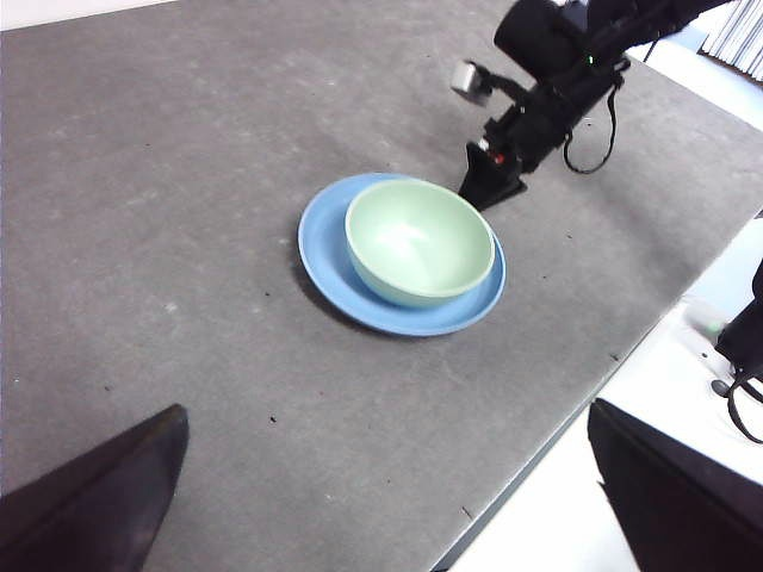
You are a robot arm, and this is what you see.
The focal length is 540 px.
Give me the side offset to the blue plate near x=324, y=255, measured from the fingertips. I need it in cm. Answer: 6.4 centimetres to the left.
Distance, please: fingertips to the green bowl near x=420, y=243. I need it in cm. Answer: Approximately 41.9 centimetres.
What distance along the pointing axis separates the jaws from the blue plate? I need it in cm. Answer: Approximately 38.8 centimetres.
